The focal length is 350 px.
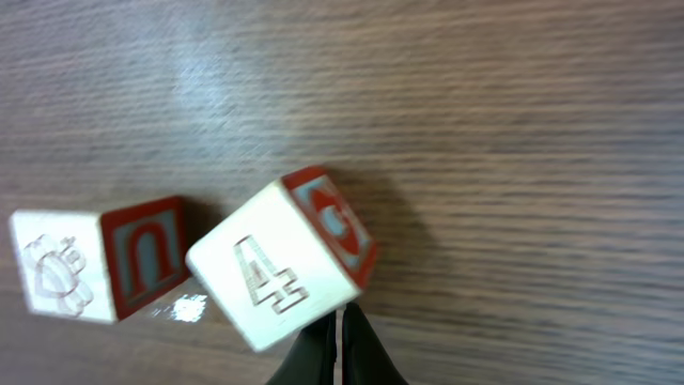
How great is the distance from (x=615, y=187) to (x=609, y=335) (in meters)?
0.038

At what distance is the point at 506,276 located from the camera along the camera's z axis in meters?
0.092

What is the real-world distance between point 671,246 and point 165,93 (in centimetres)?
14.2

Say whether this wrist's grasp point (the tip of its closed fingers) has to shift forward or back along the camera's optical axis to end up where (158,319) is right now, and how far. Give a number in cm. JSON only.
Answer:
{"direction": "forward", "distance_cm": 3.0}

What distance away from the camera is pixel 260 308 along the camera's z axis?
0.237ft

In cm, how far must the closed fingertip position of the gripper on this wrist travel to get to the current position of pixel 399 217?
3.2

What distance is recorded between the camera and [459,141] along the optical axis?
8.9cm

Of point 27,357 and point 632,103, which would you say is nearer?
point 632,103

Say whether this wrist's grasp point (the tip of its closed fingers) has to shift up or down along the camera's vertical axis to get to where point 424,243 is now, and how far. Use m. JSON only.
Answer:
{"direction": "up", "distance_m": 0.021}

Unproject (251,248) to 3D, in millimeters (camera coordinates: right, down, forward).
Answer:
(-18, 12, 70)

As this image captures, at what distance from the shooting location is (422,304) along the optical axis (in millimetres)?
99

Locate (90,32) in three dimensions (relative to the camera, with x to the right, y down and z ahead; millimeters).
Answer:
(-80, -51, 110)

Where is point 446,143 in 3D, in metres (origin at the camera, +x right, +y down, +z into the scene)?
(0.028, -0.012, 0.089)

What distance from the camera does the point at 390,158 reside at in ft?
0.307

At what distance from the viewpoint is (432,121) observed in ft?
0.293

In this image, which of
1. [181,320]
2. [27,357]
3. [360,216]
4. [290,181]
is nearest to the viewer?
[290,181]

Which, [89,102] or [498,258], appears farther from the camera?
[89,102]

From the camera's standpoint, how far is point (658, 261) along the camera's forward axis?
8.2cm

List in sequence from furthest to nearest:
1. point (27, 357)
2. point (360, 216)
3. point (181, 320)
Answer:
point (27, 357) → point (181, 320) → point (360, 216)

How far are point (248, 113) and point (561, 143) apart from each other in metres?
0.083

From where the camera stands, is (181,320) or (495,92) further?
(181,320)

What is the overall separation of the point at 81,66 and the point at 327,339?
0.385ft

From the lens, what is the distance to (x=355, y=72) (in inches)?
3.62

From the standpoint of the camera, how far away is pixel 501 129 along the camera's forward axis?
0.281ft

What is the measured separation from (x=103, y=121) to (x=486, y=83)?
0.119 metres

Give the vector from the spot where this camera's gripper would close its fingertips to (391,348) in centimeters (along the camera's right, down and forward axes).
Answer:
(1.6, 1.2, 0.9)

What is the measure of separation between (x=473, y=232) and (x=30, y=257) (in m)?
0.119
